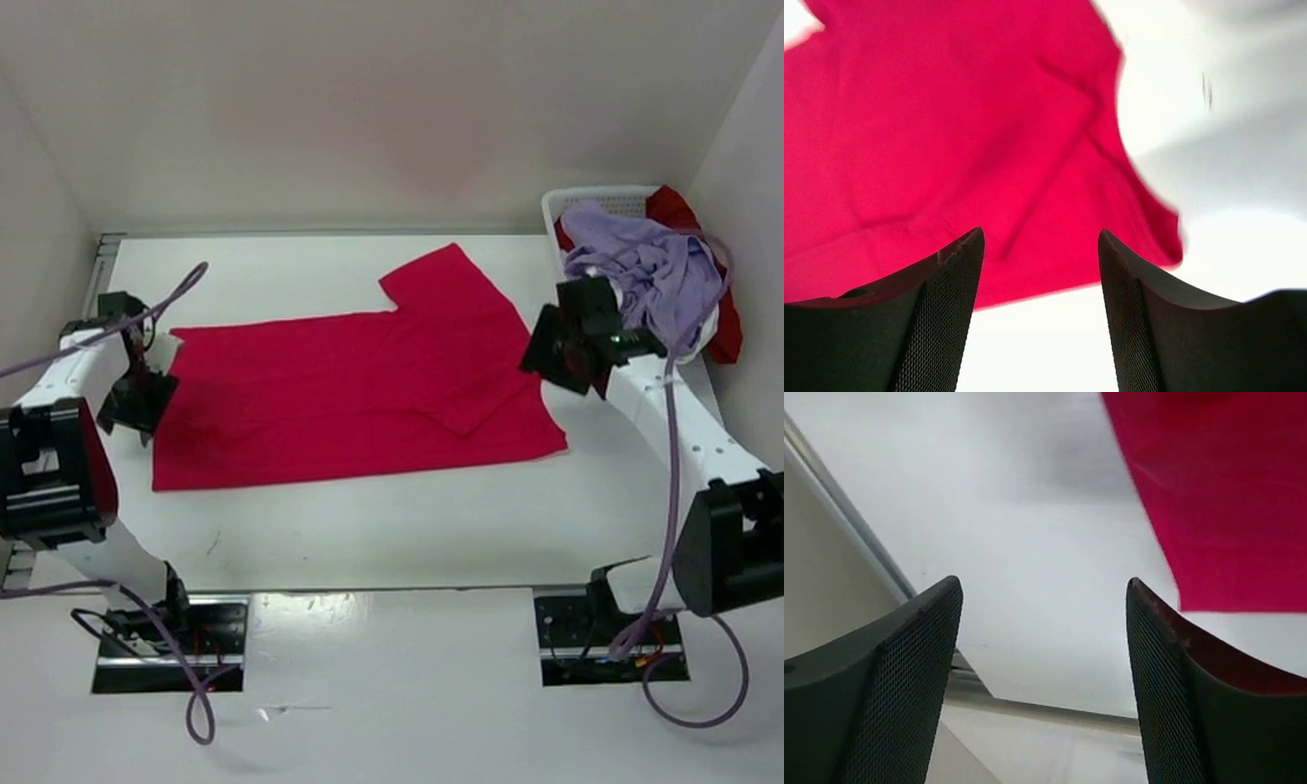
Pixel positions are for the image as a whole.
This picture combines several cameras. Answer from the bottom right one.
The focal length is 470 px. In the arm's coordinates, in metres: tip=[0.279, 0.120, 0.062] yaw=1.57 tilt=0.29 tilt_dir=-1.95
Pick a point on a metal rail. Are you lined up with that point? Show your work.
Metal rail: pixel (801, 468)
Where the gripper would land: (1080, 482)
Error right in the image ≈ -0.147 m
Error up in the image ≈ -0.025 m, ignoring height (the point only appears above the landing spot because of the viewpoint)
Image right, in the arm's axes = (cos(yaw), sin(yaw)) = (cos(1.57), sin(1.57)) = (0.001, 1.000)
Image up, in the arm's axes = (-sin(yaw), cos(yaw)) = (-1.000, 0.001)
Move = error right × image right + error up × image up = -0.147 × (0.001, 1.000) + (-0.025) × (-1.000, 0.001) = (0.025, -0.147) m
New position = tip + move = (0.279, 0.120) + (0.025, -0.147) = (0.304, -0.027) m
Length of the move = √(0.025² + (-0.147)²) = 0.149 m
Lined up (within 0.02 m)? 0.149 ≥ 0.02, so no
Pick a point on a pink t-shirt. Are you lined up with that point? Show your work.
Pink t-shirt: pixel (1271, 420)
Where the gripper would land: (1080, 482)
Error right in the image ≈ 0.060 m
Error up in the image ≈ 0.041 m
Image right, in the arm's axes = (cos(yaw), sin(yaw)) = (cos(1.57), sin(1.57)) = (0.001, 1.000)
Image up, in the arm's axes = (-sin(yaw), cos(yaw)) = (-1.000, 0.001)
Move = error right × image right + error up × image up = 0.060 × (0.001, 1.000) + 0.041 × (-1.000, 0.001) = (-0.041, 0.060) m
New position = tip + move = (0.279, 0.120) + (-0.041, 0.060) = (0.238, 0.180) m
Length of the move = √((-0.041)² + 0.060²) = 0.073 m
Lined up (within 0.02 m)? 0.073 ≥ 0.02, so no
